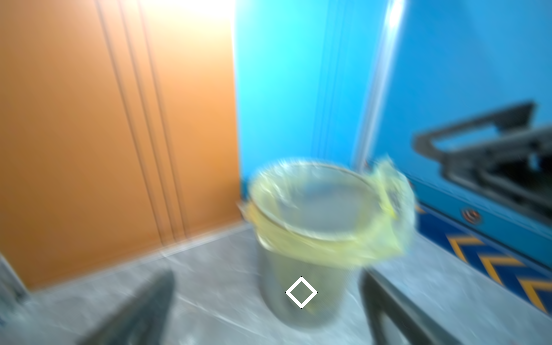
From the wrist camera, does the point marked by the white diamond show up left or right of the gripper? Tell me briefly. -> I'd say right.
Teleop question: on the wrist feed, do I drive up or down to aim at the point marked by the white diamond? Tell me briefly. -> Down, in its own frame.
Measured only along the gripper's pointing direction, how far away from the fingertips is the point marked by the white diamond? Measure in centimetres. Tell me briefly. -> 16.7 cm in the pointing direction.
